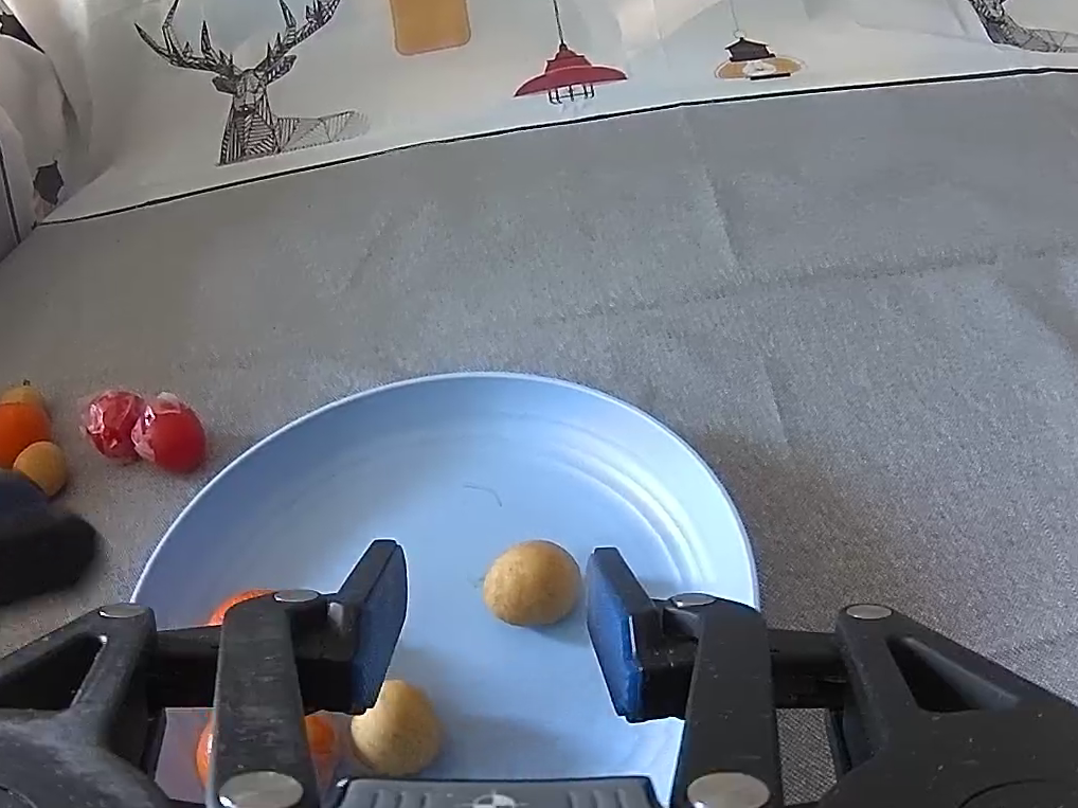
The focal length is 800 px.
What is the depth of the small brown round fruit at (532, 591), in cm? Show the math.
True size ≈ 2.6 cm
Endpoints: (532, 540), (532, 626)
Size in the image = 626 - 540 = 86 px
Distance from the camera = focal length × true size / size in the image = 800 × 2.6 / 86 = 24.2 cm
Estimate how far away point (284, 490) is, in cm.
28.4
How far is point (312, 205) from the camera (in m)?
0.483
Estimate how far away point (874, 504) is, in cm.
24.4
